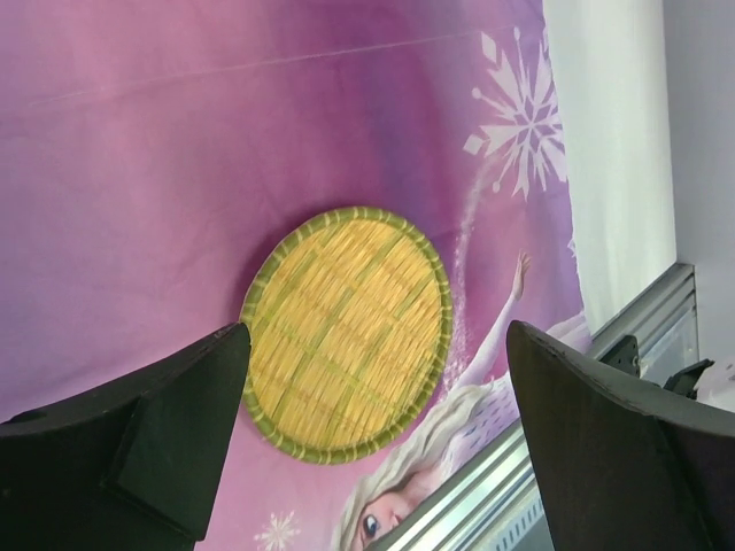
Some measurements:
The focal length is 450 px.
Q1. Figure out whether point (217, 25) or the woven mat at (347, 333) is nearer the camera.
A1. Point (217, 25) is nearer.

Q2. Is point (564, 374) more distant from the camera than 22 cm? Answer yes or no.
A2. No.

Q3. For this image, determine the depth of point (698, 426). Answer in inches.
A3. 2.6 in, roughly.

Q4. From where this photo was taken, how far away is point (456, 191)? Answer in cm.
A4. Roughly 37.4 cm.

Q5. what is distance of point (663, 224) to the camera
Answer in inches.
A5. Depth: 24.7 in.

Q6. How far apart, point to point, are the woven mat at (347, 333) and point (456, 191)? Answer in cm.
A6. roughly 15.2 cm

